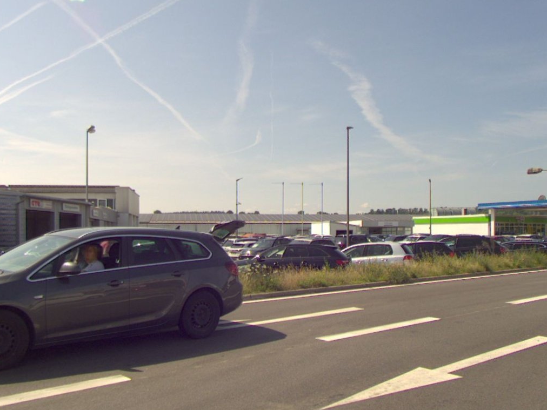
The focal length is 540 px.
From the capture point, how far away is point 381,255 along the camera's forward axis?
1914cm

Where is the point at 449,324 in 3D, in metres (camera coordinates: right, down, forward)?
(2.78, 1.83, 8.65)

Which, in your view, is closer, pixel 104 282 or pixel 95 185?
pixel 104 282

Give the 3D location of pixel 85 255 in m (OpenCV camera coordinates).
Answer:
(-2.28, 0.59, 6.32)

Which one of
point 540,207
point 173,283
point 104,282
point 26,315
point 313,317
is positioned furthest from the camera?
point 540,207

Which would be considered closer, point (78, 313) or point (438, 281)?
point (78, 313)

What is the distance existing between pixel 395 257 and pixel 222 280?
12.6 metres

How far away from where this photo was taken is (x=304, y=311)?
31.7 ft

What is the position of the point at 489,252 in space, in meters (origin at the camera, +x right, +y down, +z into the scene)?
(7.46, 1.61, 19.11)

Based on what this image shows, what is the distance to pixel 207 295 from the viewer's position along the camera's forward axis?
23.9ft

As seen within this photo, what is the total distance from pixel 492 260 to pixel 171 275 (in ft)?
51.1

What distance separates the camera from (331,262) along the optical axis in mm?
16931

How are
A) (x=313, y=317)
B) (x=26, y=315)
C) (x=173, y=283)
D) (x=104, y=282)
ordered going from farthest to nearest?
(x=313, y=317)
(x=173, y=283)
(x=104, y=282)
(x=26, y=315)

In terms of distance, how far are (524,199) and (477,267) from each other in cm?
5634

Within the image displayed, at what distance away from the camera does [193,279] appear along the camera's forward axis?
23.5 ft

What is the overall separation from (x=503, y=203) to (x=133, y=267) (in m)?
72.1

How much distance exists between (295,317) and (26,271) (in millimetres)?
4533

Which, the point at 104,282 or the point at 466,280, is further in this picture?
the point at 466,280

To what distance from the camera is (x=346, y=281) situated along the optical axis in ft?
45.0

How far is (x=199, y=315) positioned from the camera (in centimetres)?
719

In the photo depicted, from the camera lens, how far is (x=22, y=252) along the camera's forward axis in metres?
7.00

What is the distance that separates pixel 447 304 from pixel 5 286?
8.45 m

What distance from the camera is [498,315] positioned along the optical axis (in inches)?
378
